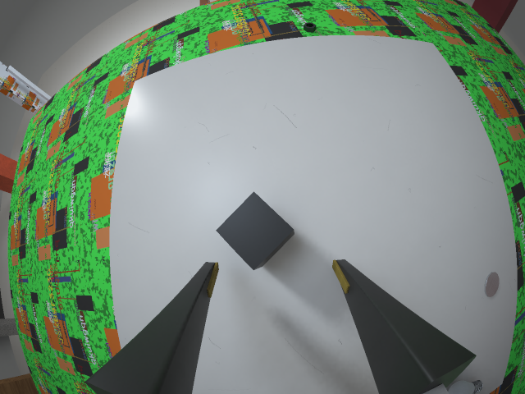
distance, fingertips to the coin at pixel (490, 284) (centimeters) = 20
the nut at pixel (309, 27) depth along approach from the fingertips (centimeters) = 12
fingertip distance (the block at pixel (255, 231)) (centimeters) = 3
